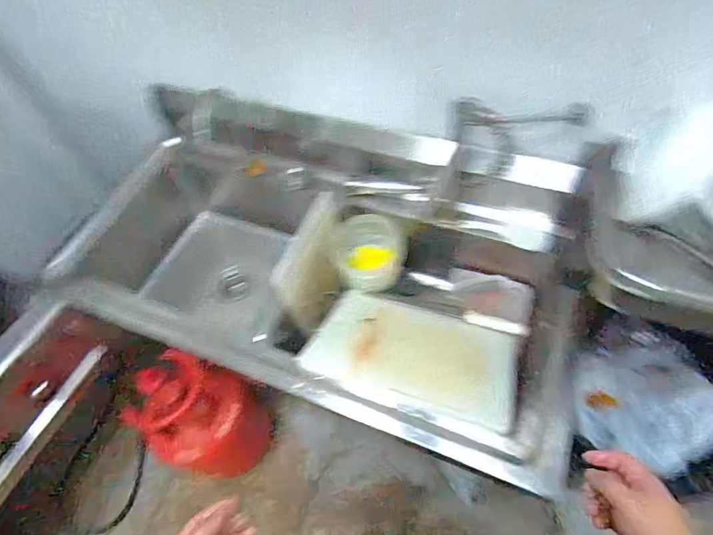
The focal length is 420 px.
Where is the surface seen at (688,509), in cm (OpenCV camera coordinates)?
(106.8, 77.9, 136.6)

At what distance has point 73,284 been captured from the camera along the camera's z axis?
1.036 m

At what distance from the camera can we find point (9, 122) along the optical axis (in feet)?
4.331

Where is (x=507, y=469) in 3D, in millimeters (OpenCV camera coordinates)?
(247, 329, 693)

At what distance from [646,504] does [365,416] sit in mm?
444

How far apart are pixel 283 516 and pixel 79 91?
150.9 centimetres

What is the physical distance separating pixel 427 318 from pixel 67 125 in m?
1.363

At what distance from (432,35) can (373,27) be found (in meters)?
0.164

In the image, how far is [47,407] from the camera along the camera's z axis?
1.001 m

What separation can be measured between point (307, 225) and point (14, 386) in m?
0.731

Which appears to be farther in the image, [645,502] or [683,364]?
[683,364]

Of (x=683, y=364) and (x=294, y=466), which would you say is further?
(x=294, y=466)

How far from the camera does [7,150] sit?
1350 mm

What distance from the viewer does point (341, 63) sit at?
3.796ft

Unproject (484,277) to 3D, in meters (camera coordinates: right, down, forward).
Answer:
(0.322, 0.025, 1.066)

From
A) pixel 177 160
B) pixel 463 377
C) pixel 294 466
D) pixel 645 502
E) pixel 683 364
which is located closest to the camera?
pixel 645 502

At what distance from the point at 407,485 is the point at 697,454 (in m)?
0.801

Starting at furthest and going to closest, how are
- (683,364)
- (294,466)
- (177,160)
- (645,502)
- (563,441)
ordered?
(294,466)
(177,160)
(683,364)
(563,441)
(645,502)

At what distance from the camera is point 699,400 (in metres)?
0.904

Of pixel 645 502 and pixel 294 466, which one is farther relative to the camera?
pixel 294 466

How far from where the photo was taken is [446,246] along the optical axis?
1116mm

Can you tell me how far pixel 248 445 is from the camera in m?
1.351

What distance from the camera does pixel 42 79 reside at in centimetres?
131.9
